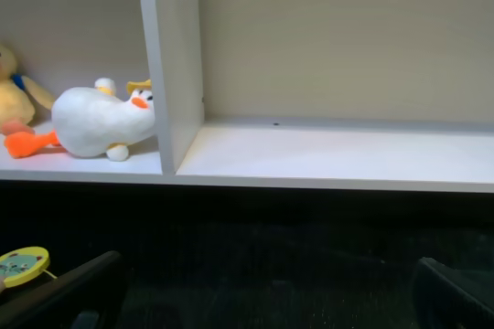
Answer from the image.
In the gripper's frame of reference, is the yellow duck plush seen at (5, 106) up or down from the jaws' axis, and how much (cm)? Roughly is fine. The gripper should go 4cm down.
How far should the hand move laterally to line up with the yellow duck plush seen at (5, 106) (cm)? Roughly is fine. I'd say 34cm left.
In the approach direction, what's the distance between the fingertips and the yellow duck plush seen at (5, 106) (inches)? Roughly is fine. Roughly 11in.
